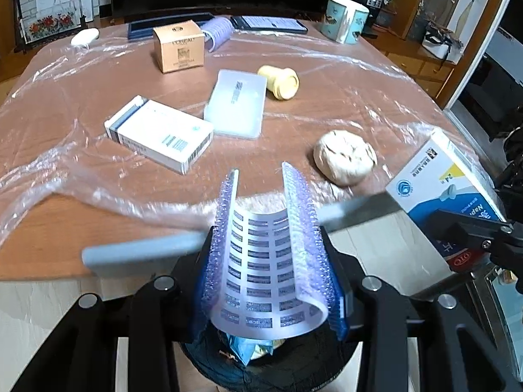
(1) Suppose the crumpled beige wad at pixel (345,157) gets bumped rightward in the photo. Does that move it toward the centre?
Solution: no
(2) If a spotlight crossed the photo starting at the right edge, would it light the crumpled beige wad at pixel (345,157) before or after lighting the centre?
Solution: before
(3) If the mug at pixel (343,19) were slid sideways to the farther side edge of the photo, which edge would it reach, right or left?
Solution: left
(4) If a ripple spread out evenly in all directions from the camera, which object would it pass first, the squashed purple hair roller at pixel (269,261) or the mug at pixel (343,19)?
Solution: the squashed purple hair roller
